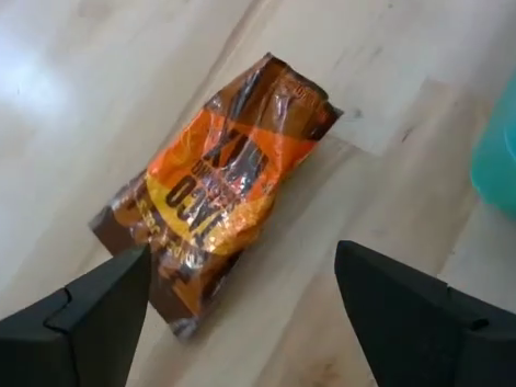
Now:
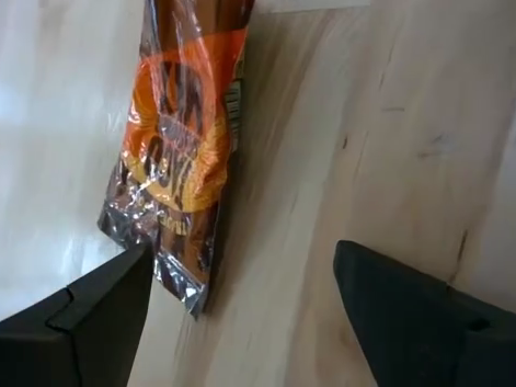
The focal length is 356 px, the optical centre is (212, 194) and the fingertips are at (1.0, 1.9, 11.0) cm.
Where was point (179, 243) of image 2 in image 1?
[184, 274]
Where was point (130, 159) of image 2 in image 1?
[153, 183]
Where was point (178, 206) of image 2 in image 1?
[197, 243]
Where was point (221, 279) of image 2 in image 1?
[211, 314]
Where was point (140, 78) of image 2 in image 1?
[196, 123]
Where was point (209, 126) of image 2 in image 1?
[259, 196]
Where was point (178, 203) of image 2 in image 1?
[196, 239]
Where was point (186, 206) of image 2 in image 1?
[208, 246]
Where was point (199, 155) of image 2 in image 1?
[237, 212]
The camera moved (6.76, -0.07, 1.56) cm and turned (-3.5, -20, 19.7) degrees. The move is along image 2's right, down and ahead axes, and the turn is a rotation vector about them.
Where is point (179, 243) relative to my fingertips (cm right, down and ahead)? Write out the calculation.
In image 1: (184, 274)
Lens distortion: small
Corrected for the turn = (184, 274) rotated by (3.5, 20, -19.7) degrees = (334, 238)
Disparity in x = 334 - 179 = 155 px
Pixels from centre = 334 - 212 = 122 px
Depth = (focal length * move right - pixels from centre * move ahead) / disparity = (356 * 6.76 - 122 * 1.56) / 155 = (2406.56 - 190.32) / 155 = 2216.24 / 155 = 14.3 cm
Right of the camera = (x - centre x) * depth / focal length = (179 - 212) * 14.3 / 356 = -1.3 cm
Down from the camera = (y - centre y) * depth / focal length = (243 - 194) * 14.3 / 356 = 2.0 cm
Offset = (right, down, depth) - fingertips = (-1.3, 2.0, 14.3) - (1.0, 1.9, 11.0) = (-2.3, 0.1, 3.3) cm
Between the fingers? no
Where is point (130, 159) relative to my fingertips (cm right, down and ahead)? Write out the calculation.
In image 1: (153, 183)
Lens distortion: small
Corrected for the turn = (153, 183) rotated by (3.5, 20, -19.7) degrees = (272, 161)
Disparity in x = 272 - 130 = 142 px
Pixels from centre = 272 - 212 = 60 px
Depth = (focal length * move right - pixels from centre * move ahead) / disparity = (356 * 6.76 - 60 * 1.56) / 142 = (2406.56 - 93.6) / 142 = 2312.96 / 142 = 16.3 cm
Right of the camera = (x - centre x) * depth / focal length = (130 - 212) * 16.3 / 356 = -3.8 cm
Down from the camera = (y - centre y) * depth / focal length = (159 - 194) * 16.3 / 356 = -1.6 cm
Offset = (right, down, depth) - fingertips = (-3.8, -1.6, 16.3) - (1.0, 1.9, 11.0) = (-4.8, -3.5, 5.3) cm
Between the fingers? no
